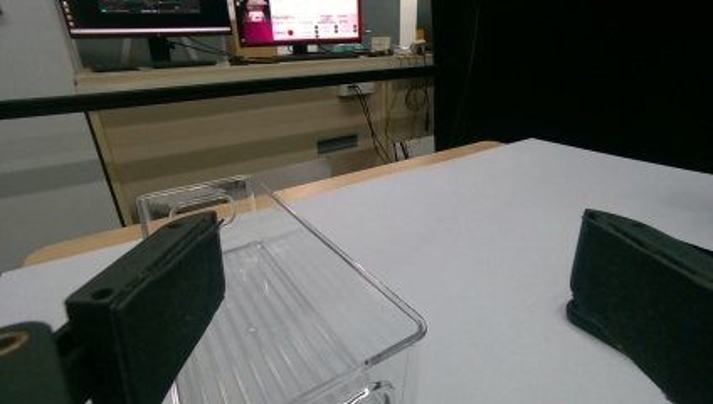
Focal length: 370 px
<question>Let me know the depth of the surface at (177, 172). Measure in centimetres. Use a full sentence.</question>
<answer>Seen from the camera, the surface at (177, 172) lies at a depth of 139.3 centimetres.</answer>
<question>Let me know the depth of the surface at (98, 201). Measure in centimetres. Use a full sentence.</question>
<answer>Seen from the camera, the surface at (98, 201) lies at a depth of 124.5 centimetres.</answer>
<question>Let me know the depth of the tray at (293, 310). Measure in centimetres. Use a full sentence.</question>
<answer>Seen from the camera, the tray at (293, 310) lies at a depth of 27.4 centimetres.</answer>
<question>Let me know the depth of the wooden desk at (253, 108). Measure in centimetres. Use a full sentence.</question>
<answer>Seen from the camera, the wooden desk at (253, 108) lies at a depth of 146.5 centimetres.</answer>
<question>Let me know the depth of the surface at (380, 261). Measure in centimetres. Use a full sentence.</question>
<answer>Seen from the camera, the surface at (380, 261) lies at a depth of 33.9 centimetres.</answer>
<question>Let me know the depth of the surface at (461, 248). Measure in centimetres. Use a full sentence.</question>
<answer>Seen from the camera, the surface at (461, 248) lies at a depth of 35.4 centimetres.</answer>
